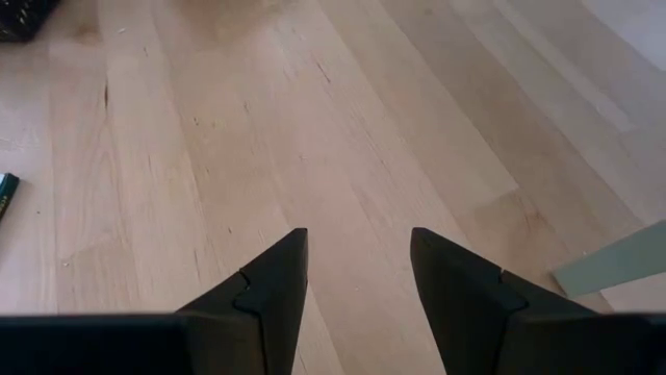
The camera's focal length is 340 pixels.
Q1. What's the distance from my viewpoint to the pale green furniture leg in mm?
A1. 184

